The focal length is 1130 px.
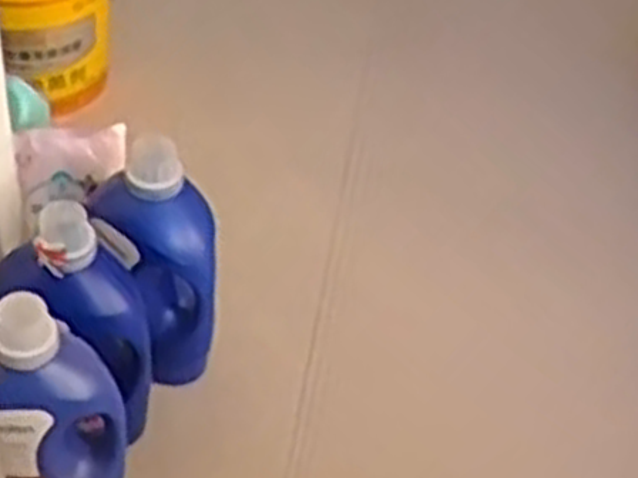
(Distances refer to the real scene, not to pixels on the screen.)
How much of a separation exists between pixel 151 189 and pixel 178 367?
25.3cm

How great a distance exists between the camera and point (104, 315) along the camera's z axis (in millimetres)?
1127

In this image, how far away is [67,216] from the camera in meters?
1.103

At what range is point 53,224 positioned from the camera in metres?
1.103

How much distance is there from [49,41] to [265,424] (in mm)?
664

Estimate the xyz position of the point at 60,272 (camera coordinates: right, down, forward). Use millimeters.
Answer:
(-255, 33, 1090)

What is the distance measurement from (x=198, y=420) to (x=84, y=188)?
0.310 metres

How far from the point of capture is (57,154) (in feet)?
4.286

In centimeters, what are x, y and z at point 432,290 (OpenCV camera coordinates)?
(15.7, 7.4, 164.2)

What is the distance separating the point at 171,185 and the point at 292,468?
0.382 metres

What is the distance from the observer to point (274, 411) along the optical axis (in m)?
1.377

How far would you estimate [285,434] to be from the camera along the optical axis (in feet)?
4.465

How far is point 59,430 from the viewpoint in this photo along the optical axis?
42.32 inches

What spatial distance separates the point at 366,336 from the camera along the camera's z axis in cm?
152.8

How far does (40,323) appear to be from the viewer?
1.012 m

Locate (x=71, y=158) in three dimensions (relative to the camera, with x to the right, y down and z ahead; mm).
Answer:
(-292, -95, 1309)

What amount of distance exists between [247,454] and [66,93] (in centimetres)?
66.6
